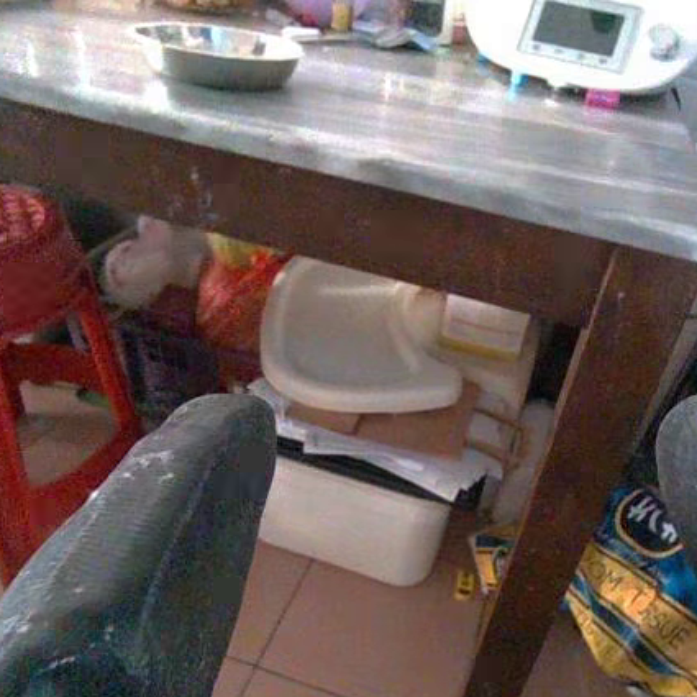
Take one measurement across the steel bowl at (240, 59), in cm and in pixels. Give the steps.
True span ~ 11.2 cm
Endpoints: (142, 45), (295, 67)
Span in the image = sqrt((295 - 142)**2 + (67 - 45)**2) = 155 px
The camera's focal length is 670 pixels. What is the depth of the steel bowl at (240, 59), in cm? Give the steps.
Depth = focal length * true span / span in the image = 670 * 11.2 / 155 = 48.4 cm
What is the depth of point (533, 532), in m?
0.590
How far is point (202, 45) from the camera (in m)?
0.550
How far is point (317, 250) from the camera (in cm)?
49.9
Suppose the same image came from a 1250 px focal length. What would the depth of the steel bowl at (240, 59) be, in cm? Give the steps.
Depth = focal length * true span / span in the image = 1250 * 11.2 / 155 = 90.3 cm
